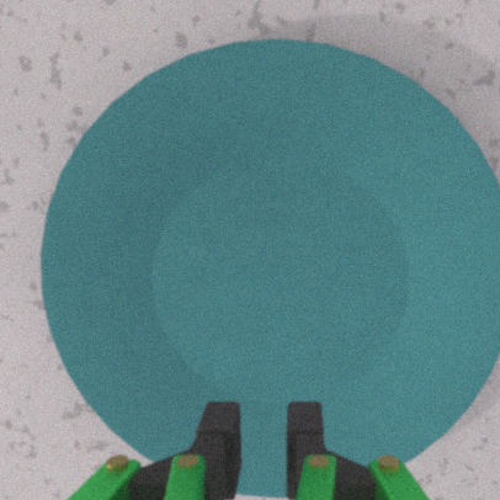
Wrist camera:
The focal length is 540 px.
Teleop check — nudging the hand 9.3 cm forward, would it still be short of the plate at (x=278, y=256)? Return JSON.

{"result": true}

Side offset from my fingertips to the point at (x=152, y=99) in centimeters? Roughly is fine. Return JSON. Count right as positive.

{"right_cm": -5}

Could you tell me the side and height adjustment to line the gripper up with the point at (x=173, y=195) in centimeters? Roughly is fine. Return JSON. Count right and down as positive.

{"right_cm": -5, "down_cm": -6}

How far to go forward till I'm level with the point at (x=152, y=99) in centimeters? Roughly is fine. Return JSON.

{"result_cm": 10}

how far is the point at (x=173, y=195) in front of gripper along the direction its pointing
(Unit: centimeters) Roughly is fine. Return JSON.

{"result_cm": 12}

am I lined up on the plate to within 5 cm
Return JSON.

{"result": true}

